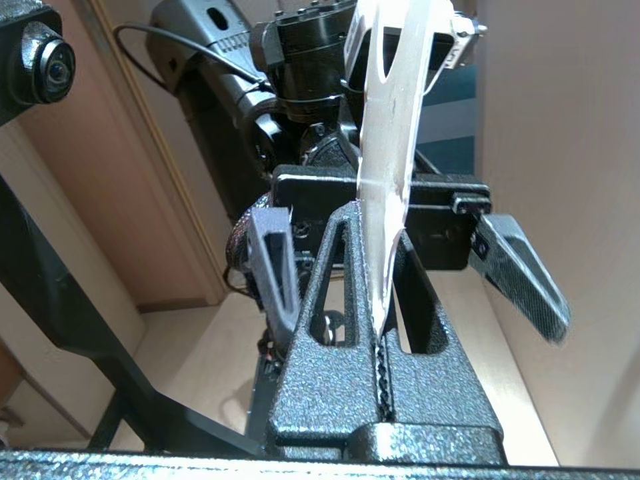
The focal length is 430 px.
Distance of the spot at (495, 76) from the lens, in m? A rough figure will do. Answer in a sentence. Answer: In this image, the depth of the spot at (495, 76) is roughly 0.91 metres.
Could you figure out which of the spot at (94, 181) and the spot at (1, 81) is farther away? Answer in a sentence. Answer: Of the two, the spot at (94, 181) and the spot at (1, 81), the farther is the spot at (94, 181).
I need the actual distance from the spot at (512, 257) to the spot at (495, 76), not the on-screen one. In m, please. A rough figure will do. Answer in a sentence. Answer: The spot at (512, 257) and the spot at (495, 76) sit about 0.85 metres from each other.
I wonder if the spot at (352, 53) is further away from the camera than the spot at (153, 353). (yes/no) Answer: No.
